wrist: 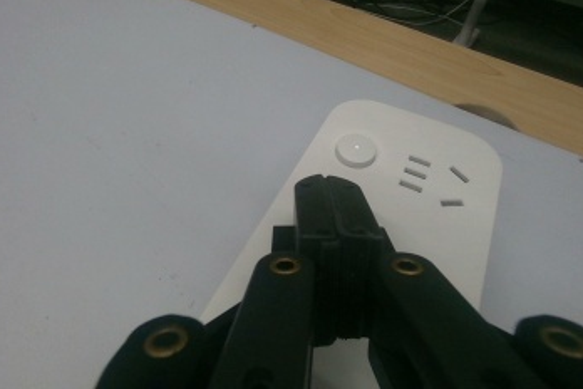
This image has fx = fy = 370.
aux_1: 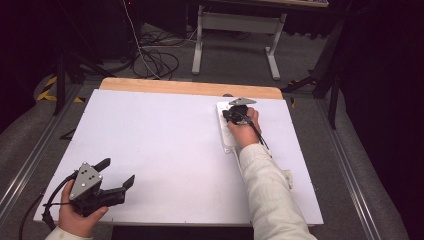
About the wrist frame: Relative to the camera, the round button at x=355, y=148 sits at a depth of 13.2 centimeters.
